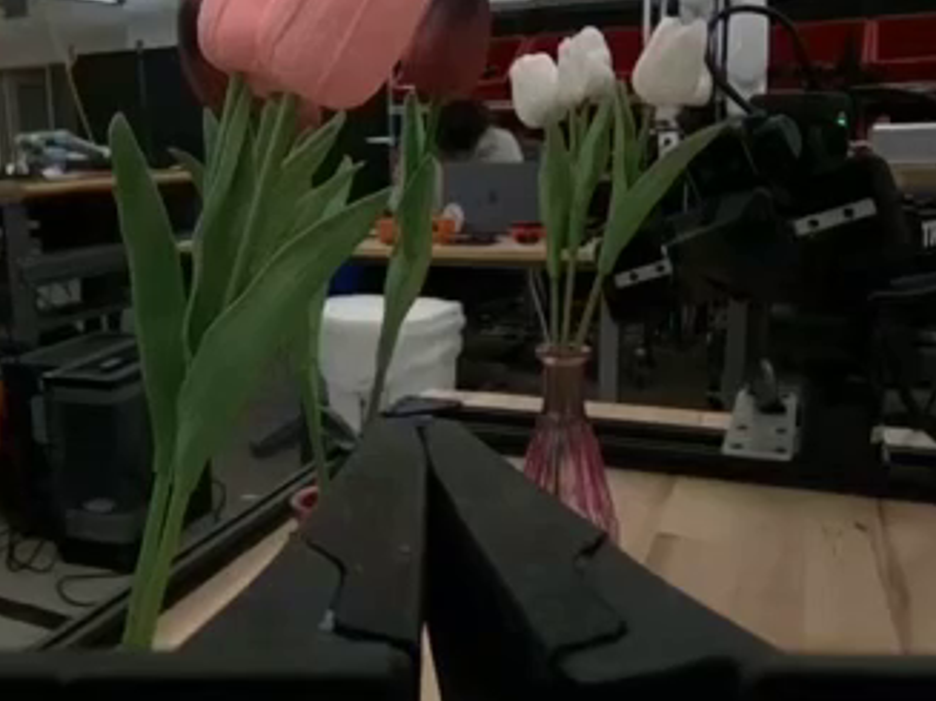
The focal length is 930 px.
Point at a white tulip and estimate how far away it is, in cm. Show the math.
Location: (533, 70)
Edge pixels: (530, 55), (540, 125)
Apparent size = √((540 - 530)² + (125 - 55)²) = 71 px
True size ≈ 4.4 cm
Depth = focal length · true size / apparent size = 930 · 4.4 / 71 = 57.6 cm
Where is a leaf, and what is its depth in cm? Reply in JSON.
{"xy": [656, 184], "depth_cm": 50.1}
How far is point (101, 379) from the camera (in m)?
2.465
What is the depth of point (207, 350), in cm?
23.6
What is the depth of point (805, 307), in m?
0.661
